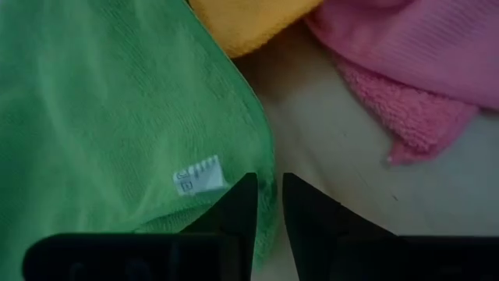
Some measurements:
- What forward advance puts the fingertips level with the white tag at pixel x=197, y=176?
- 0.4 inches.
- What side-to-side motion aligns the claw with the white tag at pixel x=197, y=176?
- Left by 1.4 inches.
